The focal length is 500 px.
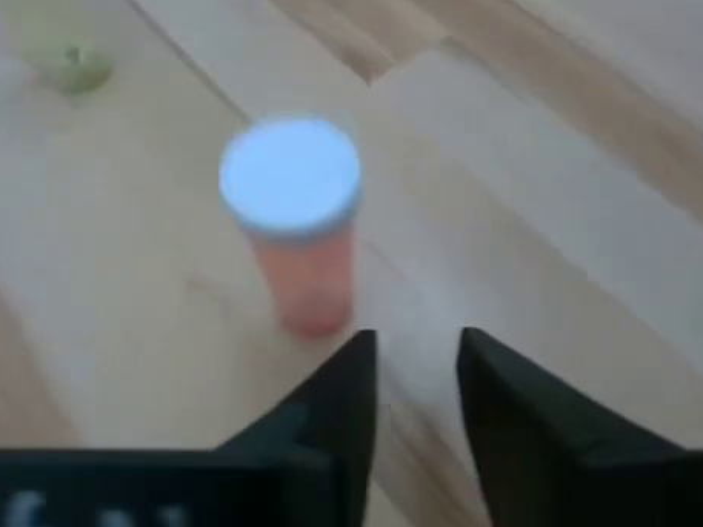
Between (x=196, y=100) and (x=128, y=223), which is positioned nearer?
(x=128, y=223)

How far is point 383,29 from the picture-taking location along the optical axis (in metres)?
0.217

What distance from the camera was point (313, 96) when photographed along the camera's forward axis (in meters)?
0.199

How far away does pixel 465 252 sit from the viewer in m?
0.165

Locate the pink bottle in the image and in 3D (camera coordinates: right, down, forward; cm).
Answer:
(293, 217), at (-1.1, -0.9, 9.5)

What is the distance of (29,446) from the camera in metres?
0.137

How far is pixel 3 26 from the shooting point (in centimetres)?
21.7

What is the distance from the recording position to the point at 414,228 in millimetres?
170

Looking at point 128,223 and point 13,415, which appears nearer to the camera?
point 13,415

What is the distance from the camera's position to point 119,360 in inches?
5.84

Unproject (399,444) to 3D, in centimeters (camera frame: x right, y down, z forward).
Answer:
(1.3, 5.0, 13.7)

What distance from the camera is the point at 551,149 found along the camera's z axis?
18.6cm

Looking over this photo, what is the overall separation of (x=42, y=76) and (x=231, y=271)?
0.122m

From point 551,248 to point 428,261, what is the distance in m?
0.043

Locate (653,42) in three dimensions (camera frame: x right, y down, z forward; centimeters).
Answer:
(13.5, -9.9, 21.5)

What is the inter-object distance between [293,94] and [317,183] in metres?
0.114

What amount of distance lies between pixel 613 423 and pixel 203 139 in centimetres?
16.7
